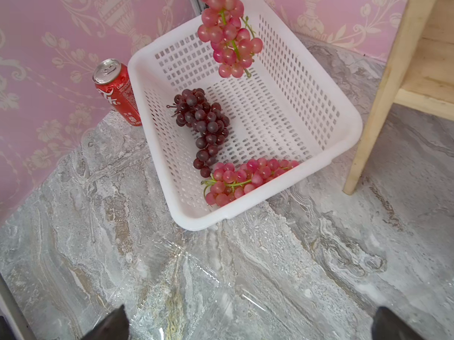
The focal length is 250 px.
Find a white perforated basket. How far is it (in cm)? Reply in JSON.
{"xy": [293, 116], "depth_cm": 44.3}
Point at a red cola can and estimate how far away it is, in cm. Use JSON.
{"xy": [111, 79], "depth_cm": 41.9}
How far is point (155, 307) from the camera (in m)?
0.373
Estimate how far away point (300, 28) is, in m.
0.551
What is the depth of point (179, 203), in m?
0.316
